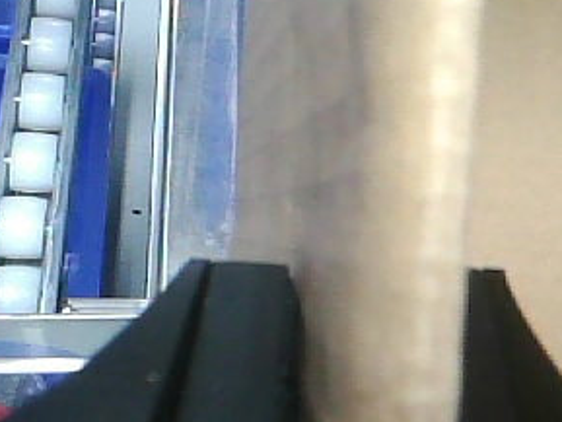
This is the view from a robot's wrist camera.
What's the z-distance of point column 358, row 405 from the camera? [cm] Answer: It's roughly 8.5cm from the lens.
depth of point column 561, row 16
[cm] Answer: I'd estimate 32.6cm.
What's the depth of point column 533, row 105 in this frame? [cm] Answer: Maybe 32.5cm.
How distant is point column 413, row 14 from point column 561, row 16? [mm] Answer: Around 267mm, point to point.
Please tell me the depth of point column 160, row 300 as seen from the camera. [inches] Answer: 4.2in, roughly.
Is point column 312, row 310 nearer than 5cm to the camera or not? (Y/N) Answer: N.
